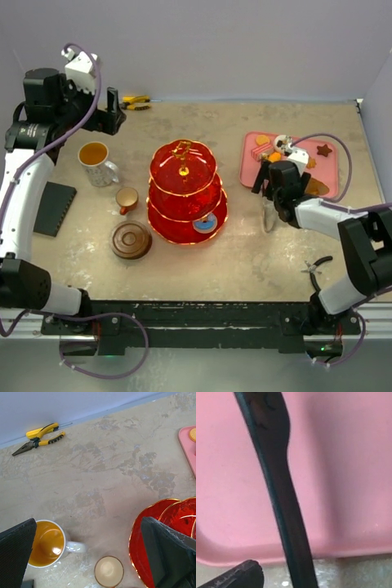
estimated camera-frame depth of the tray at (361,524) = 18.3 centimetres.
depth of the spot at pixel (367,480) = 18.5 centimetres.
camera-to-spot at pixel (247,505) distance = 20.5 centimetres.
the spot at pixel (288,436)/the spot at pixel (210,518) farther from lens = The spot at pixel (210,518).
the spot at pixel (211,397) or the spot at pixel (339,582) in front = The spot at pixel (339,582).
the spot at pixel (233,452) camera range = 21.1 centimetres.
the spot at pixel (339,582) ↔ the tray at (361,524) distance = 3.1 centimetres.
